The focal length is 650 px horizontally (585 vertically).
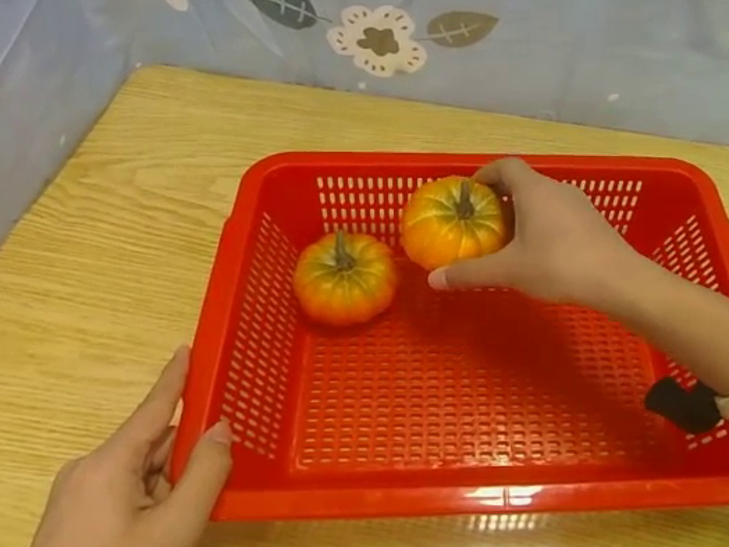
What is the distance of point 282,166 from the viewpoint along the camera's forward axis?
1.565 feet

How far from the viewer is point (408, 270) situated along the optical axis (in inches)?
21.83

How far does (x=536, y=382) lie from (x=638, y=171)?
19.2 centimetres

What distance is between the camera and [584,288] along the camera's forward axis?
339 millimetres

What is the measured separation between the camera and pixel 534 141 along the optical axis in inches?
23.62

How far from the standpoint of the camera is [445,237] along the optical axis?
1.365ft

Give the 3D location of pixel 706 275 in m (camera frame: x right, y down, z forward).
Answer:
(0.238, 0.004, 0.425)

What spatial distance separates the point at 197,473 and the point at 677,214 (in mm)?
368

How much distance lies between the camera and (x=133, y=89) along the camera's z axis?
0.681 m

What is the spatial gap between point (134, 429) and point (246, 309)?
10.6cm

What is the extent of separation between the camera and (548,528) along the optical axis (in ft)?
1.423

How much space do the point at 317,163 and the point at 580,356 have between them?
256mm

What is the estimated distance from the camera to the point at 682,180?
450 mm

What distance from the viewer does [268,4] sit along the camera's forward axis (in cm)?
58.8

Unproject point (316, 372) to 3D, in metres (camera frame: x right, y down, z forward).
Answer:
(-0.032, 0.079, 0.502)

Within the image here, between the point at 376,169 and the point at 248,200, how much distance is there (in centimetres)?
9.3

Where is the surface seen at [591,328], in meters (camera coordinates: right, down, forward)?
(0.179, 0.050, 0.502)
